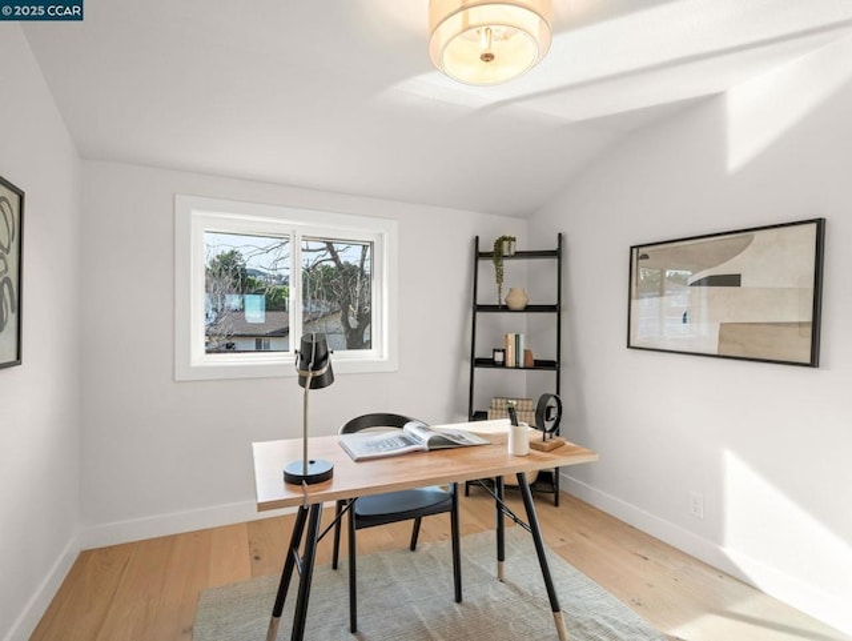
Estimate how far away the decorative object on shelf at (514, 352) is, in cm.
314.6
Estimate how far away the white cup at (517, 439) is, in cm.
165.7
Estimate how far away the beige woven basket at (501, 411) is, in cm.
317.6
